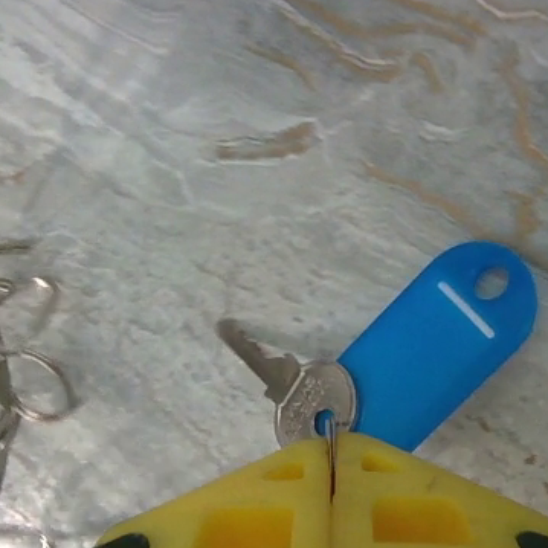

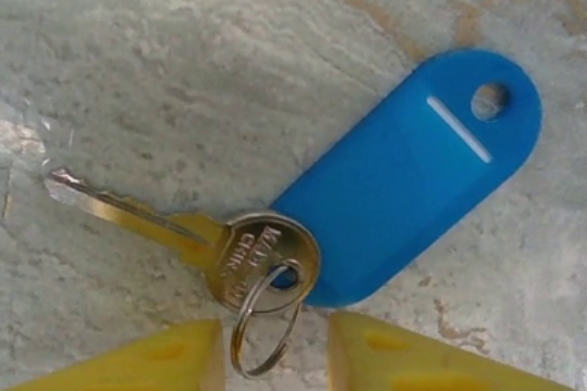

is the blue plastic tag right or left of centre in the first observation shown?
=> right
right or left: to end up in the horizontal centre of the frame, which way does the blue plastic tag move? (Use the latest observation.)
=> left
